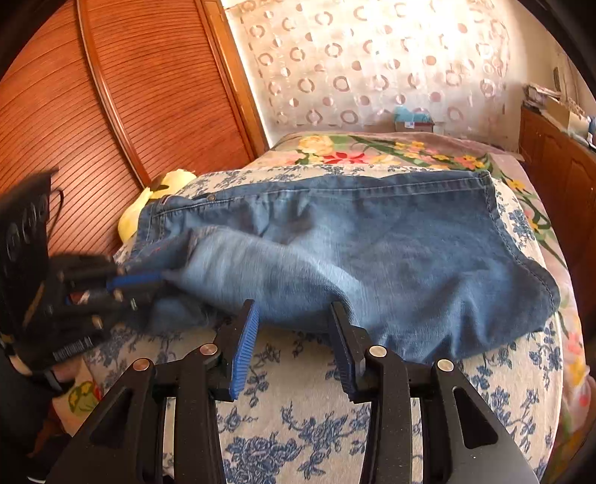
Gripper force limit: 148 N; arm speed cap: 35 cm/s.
1. What's the camera-distance offset of the spot at pixel [209, 149] beyond the spot at pixel [397, 205]? Reply in plain English.
The spot at pixel [209, 149] sits 81.6 centimeters further back.
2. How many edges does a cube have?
12
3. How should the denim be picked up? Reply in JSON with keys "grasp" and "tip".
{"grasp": "pinch a corner or edge", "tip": "lift slowly so it doesn't bunch up"}
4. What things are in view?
denim, bed, patterned sheets, curtain, wooden furniture, yellow plush-like item, robot grippers
5. Is the spot at pixel [137, 99] nearer the camera than the jeans near [373, 241] is?
no
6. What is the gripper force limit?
148 N
7. depth from camera for the slatted wooden door near [129, 92]
Reply in plain English.
Somewhere near 59.8 centimeters.
8. How far away does the spot at pixel [267, 76] sit from the point where this was shot? Reply in plain English.
The camera is 177.1 centimeters from the spot at pixel [267, 76].
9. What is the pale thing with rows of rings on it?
a curtain
